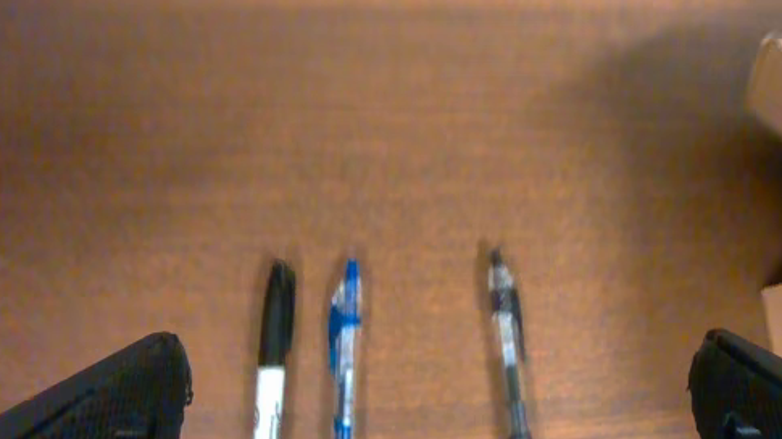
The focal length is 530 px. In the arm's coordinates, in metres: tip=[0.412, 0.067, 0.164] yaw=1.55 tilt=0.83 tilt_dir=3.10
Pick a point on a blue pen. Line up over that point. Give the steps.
Blue pen: pixel (344, 317)
Going straight down, the gripper lands at: (435, 374)
Error right in the picture ≈ -0.045 m
Error up in the picture ≈ 0.025 m
Picture right, in the arm's axes = (cos(yaw), sin(yaw)) = (cos(1.55), sin(1.55)) = (0.021, 1.000)
Picture up, in the arm's axes = (-sin(yaw), cos(yaw)) = (-1.000, 0.021)
Move = error right * picture right + error up * picture up = -0.045 * (0.021, 1.000) + 0.025 * (-1.000, 0.021) = (-0.026, -0.044) m
New position = tip + move = (0.412, 0.067) + (-0.026, -0.044) = (0.386, 0.023) m
Length of the move = sqrt((-0.026)^2 + (-0.044)^2) = 0.051 m
Already lined up (within 0.02 m)? 0.051 >= 0.02, so no
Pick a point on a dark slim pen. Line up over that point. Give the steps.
Dark slim pen: pixel (279, 301)
Going straight down, the gripper lands at: (435, 374)
Error right in the picture ≈ -0.077 m
Error up in the picture ≈ 0.032 m
Picture right, in the arm's axes = (cos(yaw), sin(yaw)) = (cos(1.55), sin(1.55)) = (0.021, 1.000)
Picture up, in the arm's axes = (-sin(yaw), cos(yaw)) = (-1.000, 0.021)
Move = error right * picture right + error up * picture up = -0.077 * (0.021, 1.000) + 0.032 * (-1.000, 0.021) = (-0.034, -0.076) m
New position = tip + move = (0.412, 0.067) + (-0.034, -0.076) = (0.378, -0.009) m
Length of the move = sqrt((-0.034)^2 + (-0.076)^2) = 0.083 m
Already lined up (within 0.02 m)? 0.083 >= 0.02, so no
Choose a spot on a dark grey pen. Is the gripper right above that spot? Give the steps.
Dark grey pen: pixel (502, 284)
Going straight down, the gripper lands at: (435, 374)
Error right in the picture ≈ 0.032 m
Error up in the picture ≈ 0.043 m
Picture right, in the arm's axes = (cos(yaw), sin(yaw)) = (cos(1.55), sin(1.55)) = (0.021, 1.000)
Picture up, in the arm's axes = (-sin(yaw), cos(yaw)) = (-1.000, 0.021)
Move = error right * picture right + error up * picture up = 0.032 * (0.021, 1.000) + 0.043 * (-1.000, 0.021) = (-0.042, 0.033) m
New position = tip + move = (0.412, 0.067) + (-0.042, 0.033) = (0.370, 0.100) m
Length of the move = sqrt((-0.042)^2 + 0.033^2) = 0.053 m
Lined up (within 0.02 m)? 0.053 >= 0.02, so no
